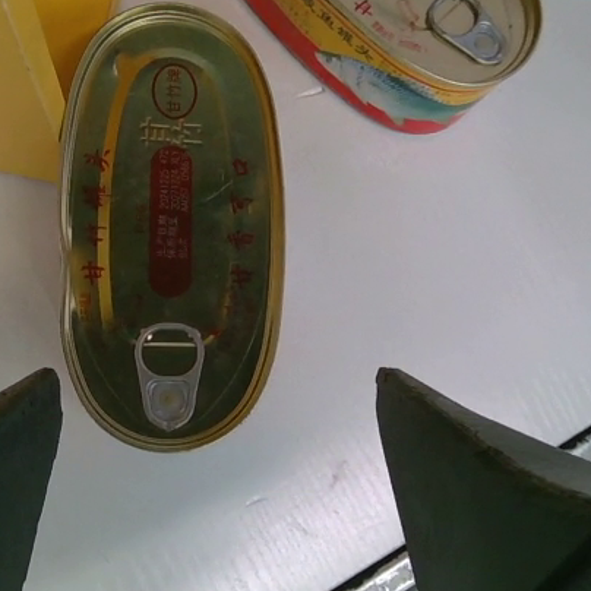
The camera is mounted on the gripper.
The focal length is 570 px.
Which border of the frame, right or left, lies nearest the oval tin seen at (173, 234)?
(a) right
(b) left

b

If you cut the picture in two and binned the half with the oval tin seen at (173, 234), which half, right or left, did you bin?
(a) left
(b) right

a

